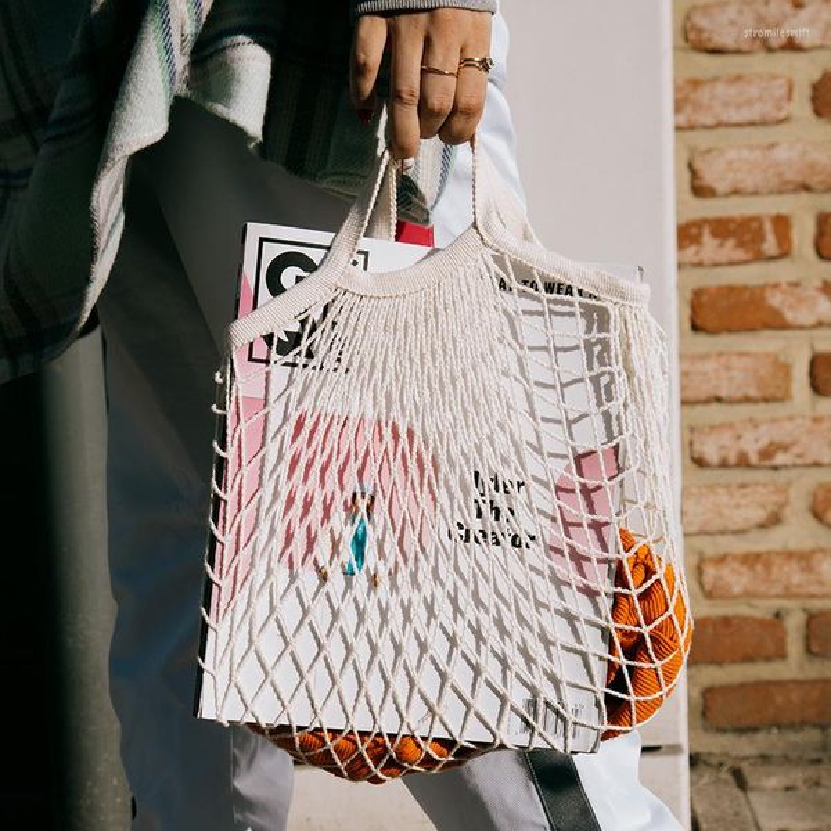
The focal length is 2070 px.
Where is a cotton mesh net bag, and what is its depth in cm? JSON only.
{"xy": [443, 504], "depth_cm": 127.7}
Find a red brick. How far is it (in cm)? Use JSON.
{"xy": [733, 240], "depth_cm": 202.8}
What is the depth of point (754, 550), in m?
2.064
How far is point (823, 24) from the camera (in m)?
1.997
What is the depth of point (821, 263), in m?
2.037
